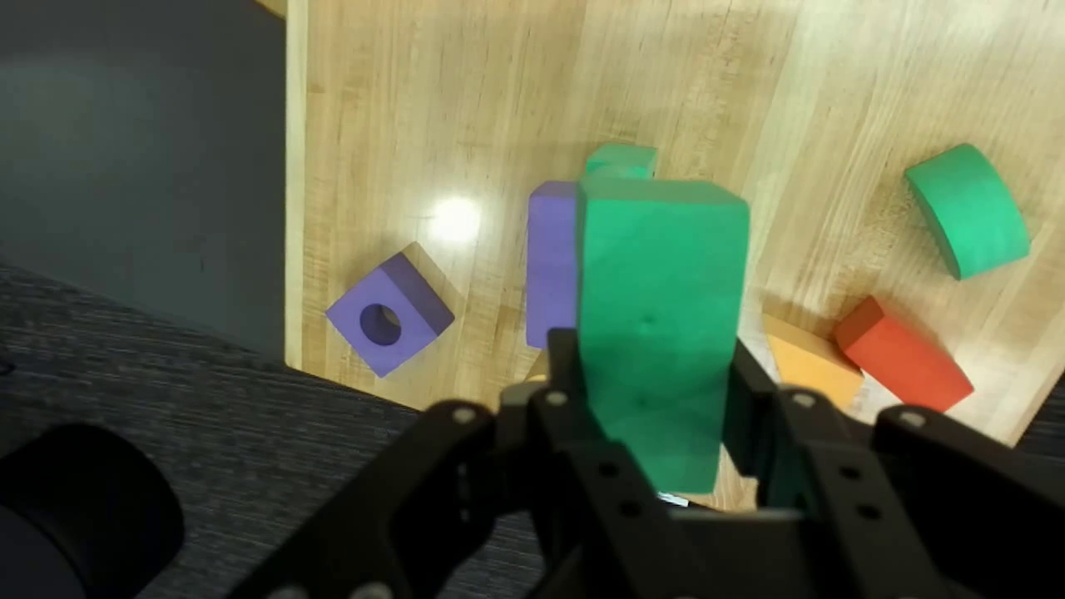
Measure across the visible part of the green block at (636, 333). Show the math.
Physical span ≈ 3.8 cm
Opposite edges: (578, 331), (736, 338)
Apparent span = √((736 − 578)² + (338 − 331)²) = 158 px
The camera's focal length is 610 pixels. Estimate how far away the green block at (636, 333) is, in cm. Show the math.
Distance from the camera = focal length × physical span ÷ apparent span = 610 × 3.8 ÷ 158 = 14.7 cm
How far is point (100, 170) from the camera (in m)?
1.89
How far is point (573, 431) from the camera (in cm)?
11.2
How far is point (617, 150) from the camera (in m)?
0.41
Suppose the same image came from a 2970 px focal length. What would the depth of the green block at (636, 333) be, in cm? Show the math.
Distance from the camera = focal length × physical span ÷ apparent span = 2970 × 3.8 ÷ 158 = 71.4 cm
